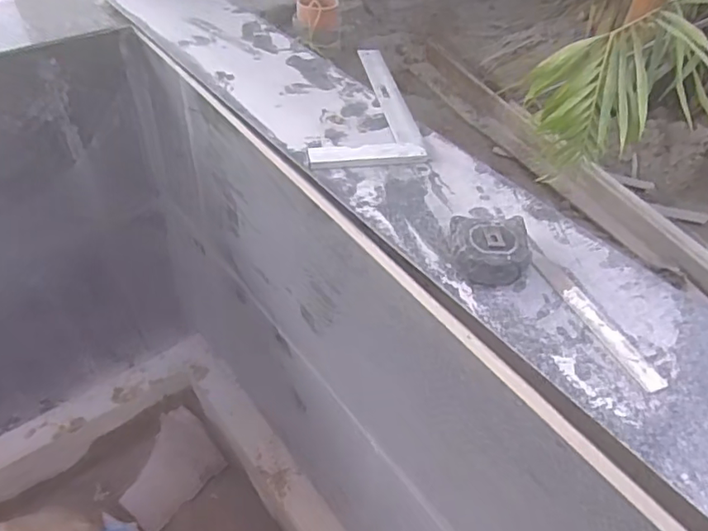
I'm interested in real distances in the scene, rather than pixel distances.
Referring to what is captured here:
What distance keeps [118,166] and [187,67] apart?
1.294 feet

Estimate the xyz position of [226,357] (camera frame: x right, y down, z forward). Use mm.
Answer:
(-365, 266, 1649)

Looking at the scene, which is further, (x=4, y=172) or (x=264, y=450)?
(x=264, y=450)

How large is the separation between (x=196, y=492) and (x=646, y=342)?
4.722ft

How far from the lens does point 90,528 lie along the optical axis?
4.036 feet

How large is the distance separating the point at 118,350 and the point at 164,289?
219 mm

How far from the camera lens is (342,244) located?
75.9cm

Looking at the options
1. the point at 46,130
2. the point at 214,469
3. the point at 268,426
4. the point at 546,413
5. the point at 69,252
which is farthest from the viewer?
the point at 214,469

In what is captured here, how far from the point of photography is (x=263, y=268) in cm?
104.4

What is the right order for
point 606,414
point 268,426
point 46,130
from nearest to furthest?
1. point 606,414
2. point 46,130
3. point 268,426

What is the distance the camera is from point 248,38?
3.409 feet

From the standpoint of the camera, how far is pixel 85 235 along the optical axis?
1.359 m

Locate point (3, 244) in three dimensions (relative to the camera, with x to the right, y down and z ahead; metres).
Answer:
(-0.787, -0.047, 1.291)

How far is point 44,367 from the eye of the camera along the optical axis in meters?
1.486

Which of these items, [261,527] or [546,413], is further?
[261,527]

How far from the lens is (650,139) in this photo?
958 millimetres

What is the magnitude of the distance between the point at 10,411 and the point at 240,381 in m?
0.587

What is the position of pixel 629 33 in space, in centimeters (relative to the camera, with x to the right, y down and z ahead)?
(32.3, -27.2, 66.2)

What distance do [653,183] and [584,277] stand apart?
0.444 meters

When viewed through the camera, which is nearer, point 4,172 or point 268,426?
point 4,172

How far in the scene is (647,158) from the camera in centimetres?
96.3

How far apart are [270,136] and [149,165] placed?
0.582 m

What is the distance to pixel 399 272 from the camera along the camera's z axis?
677 millimetres
